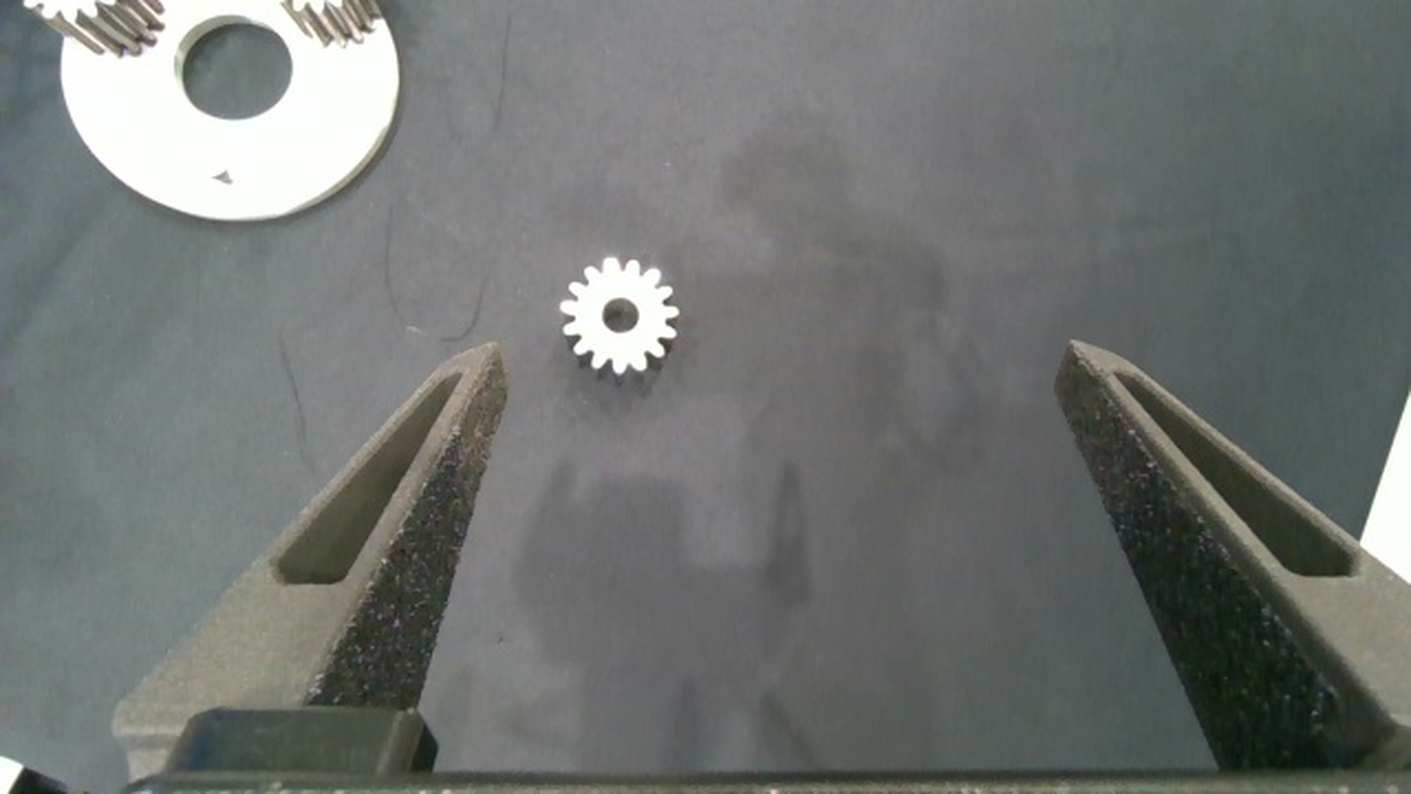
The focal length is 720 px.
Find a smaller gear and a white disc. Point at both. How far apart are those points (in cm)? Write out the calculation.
Smaller gear: pixel (620, 312), depth ≈ 32.7 cm
White disc: pixel (228, 168), depth ≈ 31.3 cm
Difference in the image plane ≈ 18.2 cm
Depth difference = 32.7 - 31.3 = 1.4 cm
Straight-line distance = √(difference in the image plane² + depth difference²) = √(18.2² + 1.4²) = 18.3 cm
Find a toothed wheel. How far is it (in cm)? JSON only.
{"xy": [120, 34], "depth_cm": 30.6}
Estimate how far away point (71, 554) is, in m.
0.300
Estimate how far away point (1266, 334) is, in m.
0.374
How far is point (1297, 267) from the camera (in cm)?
38.0
